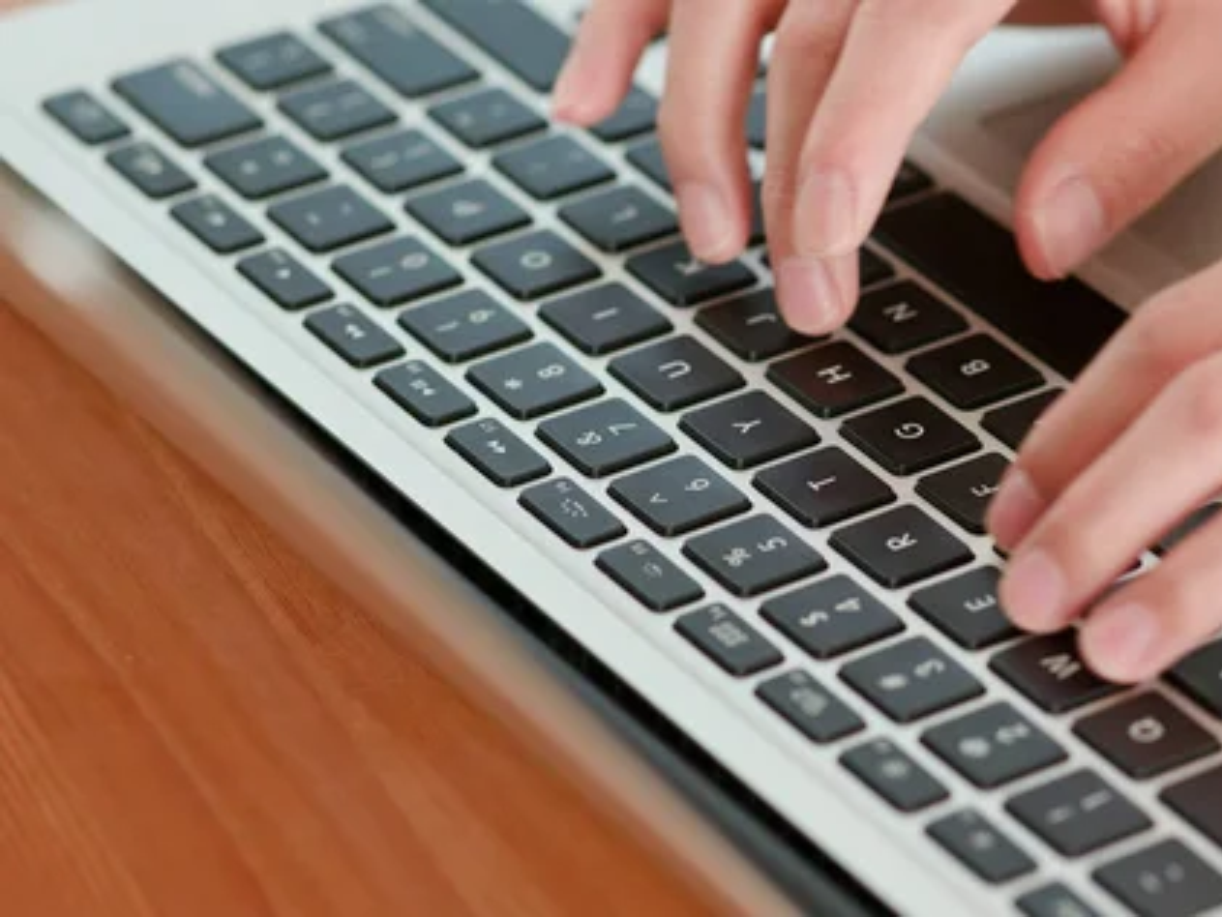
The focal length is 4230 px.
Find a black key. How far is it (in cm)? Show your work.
Position in the image: (999, 280)
Edges: (895, 210), (1098, 346)
Size in pixels = √((1098 − 895)² + (346 − 210)²) = 244 px
Real size ≈ 4.9 cm
Depth = focal length × real size / size in pixels = 4230 × 4.9 / 244 = 84.9 cm
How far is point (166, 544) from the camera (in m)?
0.791
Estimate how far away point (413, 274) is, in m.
0.841
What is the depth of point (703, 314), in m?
0.835
